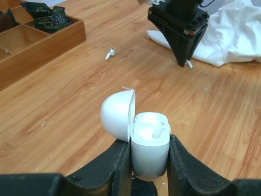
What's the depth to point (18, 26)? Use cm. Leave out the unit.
50.0
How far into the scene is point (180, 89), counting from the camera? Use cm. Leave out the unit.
42.2
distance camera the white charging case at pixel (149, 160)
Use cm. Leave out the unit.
11.1
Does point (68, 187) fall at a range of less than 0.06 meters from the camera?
yes
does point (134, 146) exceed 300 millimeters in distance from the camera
no
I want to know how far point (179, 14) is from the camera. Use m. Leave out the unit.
0.403
